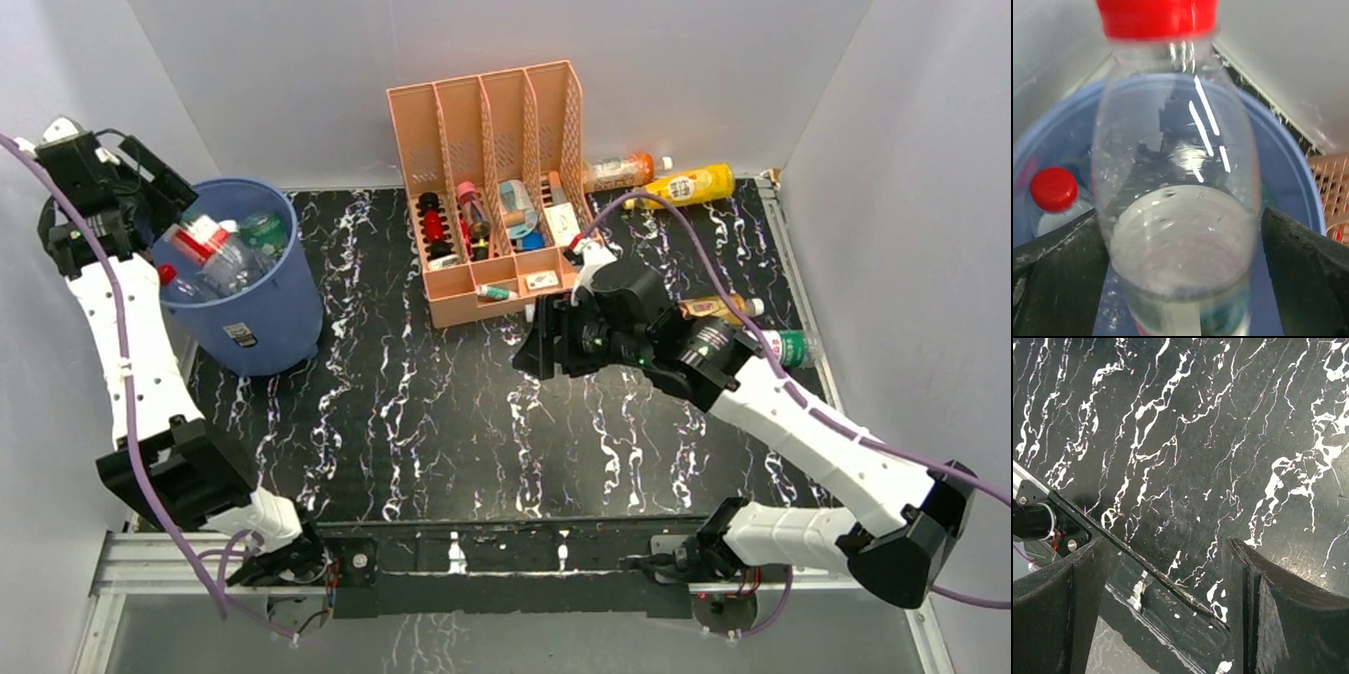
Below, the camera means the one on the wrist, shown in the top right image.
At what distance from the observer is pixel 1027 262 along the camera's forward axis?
0.08 meters

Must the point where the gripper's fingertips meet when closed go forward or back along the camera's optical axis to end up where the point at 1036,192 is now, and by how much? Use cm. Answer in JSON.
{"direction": "forward", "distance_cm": 6.9}

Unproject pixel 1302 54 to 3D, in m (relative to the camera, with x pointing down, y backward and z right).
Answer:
(-0.189, -0.494, 0.202)

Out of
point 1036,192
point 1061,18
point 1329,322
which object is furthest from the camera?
point 1061,18

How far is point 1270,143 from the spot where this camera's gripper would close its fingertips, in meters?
0.13

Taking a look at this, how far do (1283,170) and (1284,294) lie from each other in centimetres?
16.3

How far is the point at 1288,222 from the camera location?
11.0 cm

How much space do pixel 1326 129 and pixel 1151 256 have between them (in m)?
0.58

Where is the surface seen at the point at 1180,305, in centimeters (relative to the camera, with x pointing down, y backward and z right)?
(5.1, -11.1, 0.0)

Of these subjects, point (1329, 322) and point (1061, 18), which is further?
point (1061, 18)

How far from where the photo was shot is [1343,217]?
453 mm

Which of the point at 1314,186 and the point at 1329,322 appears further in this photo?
the point at 1314,186

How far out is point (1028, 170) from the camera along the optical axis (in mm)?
195

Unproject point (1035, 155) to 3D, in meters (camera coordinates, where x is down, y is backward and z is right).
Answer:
(-0.008, -0.191, -0.091)

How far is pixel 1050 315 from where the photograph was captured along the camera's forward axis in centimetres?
8.3

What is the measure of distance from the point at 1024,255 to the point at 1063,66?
0.31 metres

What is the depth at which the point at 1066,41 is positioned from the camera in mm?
308

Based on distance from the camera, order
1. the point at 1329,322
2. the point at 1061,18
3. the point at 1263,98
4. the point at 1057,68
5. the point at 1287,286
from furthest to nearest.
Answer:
the point at 1263,98, the point at 1057,68, the point at 1061,18, the point at 1287,286, the point at 1329,322

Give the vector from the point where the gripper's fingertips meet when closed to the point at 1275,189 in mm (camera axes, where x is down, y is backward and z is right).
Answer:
(-1, -121, 82)

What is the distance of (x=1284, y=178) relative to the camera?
0.26 m

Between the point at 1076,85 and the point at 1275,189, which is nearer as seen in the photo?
the point at 1275,189

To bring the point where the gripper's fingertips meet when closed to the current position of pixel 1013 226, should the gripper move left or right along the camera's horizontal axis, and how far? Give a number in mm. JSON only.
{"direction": "left", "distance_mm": 108}

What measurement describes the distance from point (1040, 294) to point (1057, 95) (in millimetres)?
359

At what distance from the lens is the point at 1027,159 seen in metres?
0.18

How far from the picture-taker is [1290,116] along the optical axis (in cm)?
60.1

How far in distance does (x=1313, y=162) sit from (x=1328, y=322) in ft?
1.82
